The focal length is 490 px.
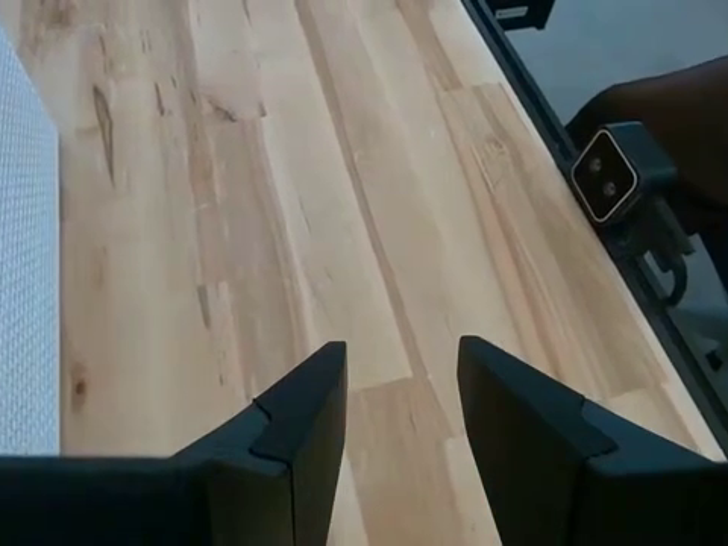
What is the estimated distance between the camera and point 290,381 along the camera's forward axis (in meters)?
0.081

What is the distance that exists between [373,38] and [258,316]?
260mm

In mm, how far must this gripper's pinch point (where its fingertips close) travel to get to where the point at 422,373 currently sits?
161

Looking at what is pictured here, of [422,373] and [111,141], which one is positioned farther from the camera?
[111,141]

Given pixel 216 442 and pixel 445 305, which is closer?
pixel 216 442

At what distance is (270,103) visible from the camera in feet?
1.192

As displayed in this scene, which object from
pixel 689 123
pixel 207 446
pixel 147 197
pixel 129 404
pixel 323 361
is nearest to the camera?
pixel 207 446

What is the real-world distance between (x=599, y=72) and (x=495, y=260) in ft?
4.916

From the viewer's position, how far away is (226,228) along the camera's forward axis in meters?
0.309

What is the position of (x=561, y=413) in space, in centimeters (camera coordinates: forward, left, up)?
(6.9, -2.8, -2.0)

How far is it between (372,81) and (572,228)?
0.185m

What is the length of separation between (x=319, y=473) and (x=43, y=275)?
0.857 feet

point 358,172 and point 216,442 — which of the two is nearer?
point 216,442

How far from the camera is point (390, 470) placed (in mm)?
241

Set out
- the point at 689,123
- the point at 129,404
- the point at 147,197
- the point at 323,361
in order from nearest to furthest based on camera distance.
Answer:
1. the point at 323,361
2. the point at 129,404
3. the point at 147,197
4. the point at 689,123

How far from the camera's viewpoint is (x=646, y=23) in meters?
1.643

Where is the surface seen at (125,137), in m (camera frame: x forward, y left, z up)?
(0.344, 0.168, 0.095)

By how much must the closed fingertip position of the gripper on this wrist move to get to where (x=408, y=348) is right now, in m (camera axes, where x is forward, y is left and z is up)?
(0.164, -0.015, -0.022)

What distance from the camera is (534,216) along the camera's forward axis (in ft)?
1.052

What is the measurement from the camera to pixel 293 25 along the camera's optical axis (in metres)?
0.410

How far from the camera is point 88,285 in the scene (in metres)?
0.286

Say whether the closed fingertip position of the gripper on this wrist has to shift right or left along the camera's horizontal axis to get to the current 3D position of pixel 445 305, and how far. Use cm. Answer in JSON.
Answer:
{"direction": "right", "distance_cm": 3.7}

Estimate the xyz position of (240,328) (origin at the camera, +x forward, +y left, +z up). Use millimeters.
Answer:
(276, 69, -31)

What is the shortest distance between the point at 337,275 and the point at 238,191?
0.296 feet

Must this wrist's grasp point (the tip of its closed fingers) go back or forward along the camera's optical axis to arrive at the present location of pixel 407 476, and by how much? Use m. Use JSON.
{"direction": "forward", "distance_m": 0.130}

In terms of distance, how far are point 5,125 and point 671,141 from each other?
2.160ft

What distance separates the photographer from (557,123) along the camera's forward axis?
36.2 cm
